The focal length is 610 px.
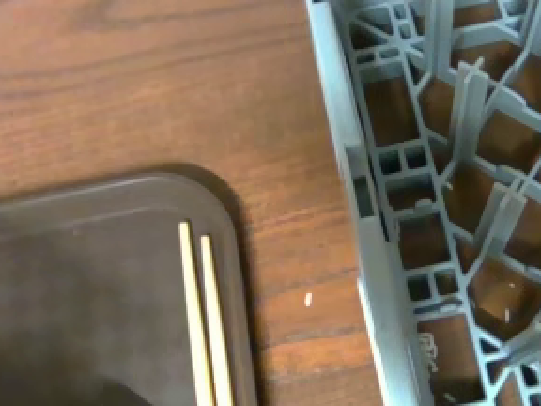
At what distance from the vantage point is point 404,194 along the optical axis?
0.311 m

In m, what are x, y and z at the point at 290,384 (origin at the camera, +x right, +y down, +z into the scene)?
(0.010, 0.090, 0.300)

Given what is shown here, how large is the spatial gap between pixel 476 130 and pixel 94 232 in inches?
8.22

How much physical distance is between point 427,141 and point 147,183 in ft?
0.502

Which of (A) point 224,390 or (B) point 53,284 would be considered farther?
(B) point 53,284

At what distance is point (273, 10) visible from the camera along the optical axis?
377mm

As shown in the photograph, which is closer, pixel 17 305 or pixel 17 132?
pixel 17 305

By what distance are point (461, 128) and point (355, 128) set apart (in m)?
0.071

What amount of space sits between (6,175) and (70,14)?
0.358ft

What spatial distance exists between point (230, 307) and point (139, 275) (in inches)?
2.11

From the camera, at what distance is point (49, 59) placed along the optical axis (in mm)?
398

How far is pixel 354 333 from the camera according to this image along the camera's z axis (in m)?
0.301

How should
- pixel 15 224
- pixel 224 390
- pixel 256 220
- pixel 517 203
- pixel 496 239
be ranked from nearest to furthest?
pixel 517 203 < pixel 496 239 < pixel 224 390 < pixel 256 220 < pixel 15 224

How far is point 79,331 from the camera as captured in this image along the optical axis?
0.331m

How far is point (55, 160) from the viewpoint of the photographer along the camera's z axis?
373 mm

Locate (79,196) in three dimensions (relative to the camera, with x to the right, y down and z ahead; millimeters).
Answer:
(-102, -3, 355)

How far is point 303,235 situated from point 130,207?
0.316 ft

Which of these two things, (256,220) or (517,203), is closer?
(517,203)

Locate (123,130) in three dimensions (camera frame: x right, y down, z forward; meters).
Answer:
(-0.082, -0.041, 0.370)

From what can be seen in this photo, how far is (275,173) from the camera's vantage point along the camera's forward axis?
34.1cm

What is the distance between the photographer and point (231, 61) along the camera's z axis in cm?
37.1

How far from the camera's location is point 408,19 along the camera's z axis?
0.336 metres

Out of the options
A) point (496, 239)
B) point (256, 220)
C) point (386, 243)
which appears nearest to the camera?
point (386, 243)
